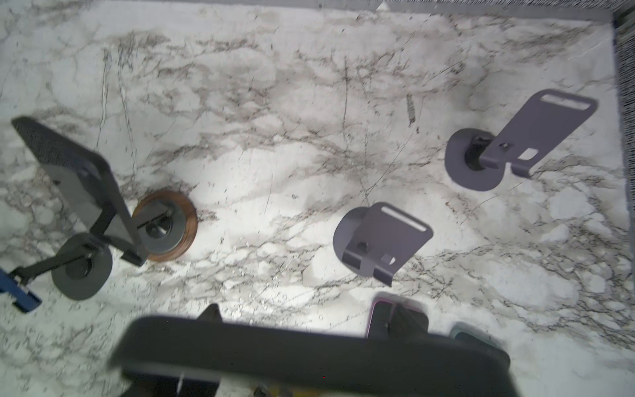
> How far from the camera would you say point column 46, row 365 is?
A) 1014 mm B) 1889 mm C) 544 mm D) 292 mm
D
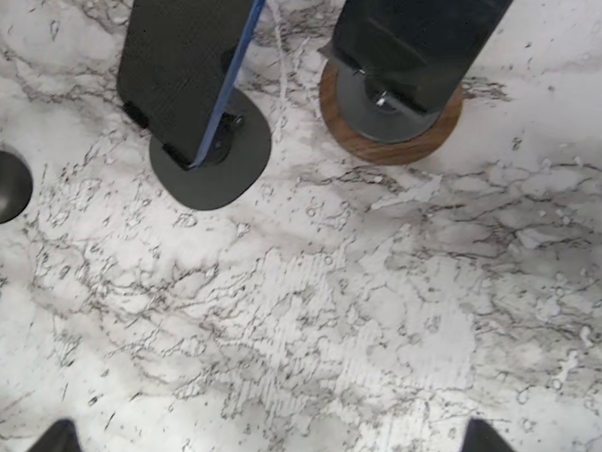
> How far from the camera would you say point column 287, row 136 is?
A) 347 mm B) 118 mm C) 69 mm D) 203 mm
A
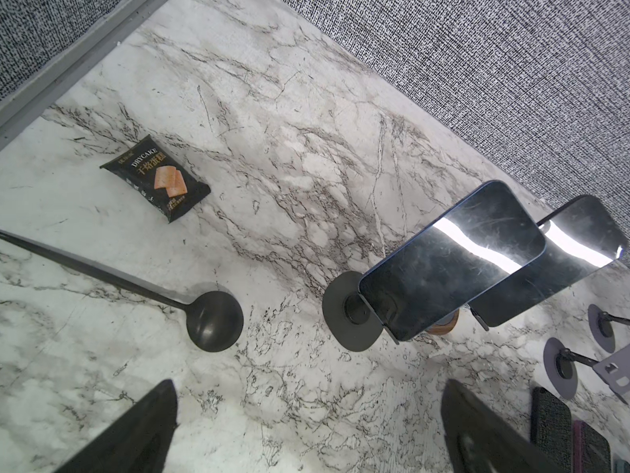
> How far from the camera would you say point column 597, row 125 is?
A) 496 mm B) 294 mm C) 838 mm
A
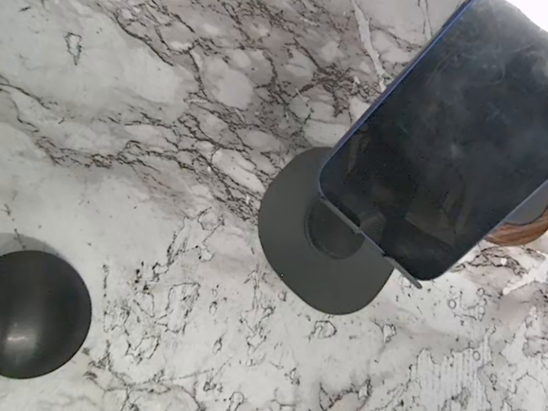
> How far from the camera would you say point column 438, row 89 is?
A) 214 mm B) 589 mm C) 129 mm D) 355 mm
A
